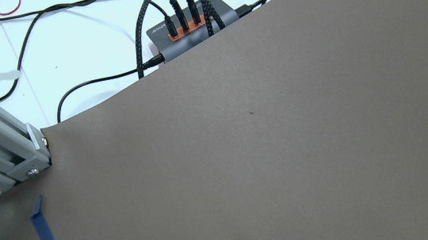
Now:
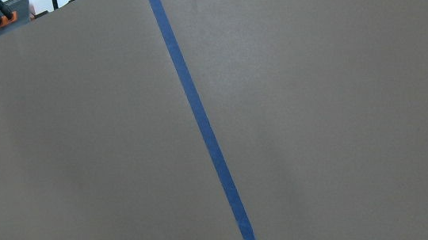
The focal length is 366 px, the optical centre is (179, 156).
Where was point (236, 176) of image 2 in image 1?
out of view
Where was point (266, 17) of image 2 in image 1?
out of view
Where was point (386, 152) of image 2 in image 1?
out of view
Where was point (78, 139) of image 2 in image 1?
[406, 96]
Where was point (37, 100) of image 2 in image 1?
[333, 64]
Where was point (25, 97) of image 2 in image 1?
[316, 63]
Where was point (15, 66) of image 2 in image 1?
[289, 34]
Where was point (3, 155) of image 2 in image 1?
[311, 130]
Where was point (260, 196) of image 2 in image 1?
out of view
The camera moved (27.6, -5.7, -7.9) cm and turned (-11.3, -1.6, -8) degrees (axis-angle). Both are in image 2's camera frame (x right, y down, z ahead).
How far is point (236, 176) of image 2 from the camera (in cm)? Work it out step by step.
Same point in image 1: out of view, so can't triangulate
Depth ≈ 30.6 cm
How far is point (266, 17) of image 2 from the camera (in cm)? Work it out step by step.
Same point in image 1: out of view, so can't triangulate
Depth ≈ 32.4 cm
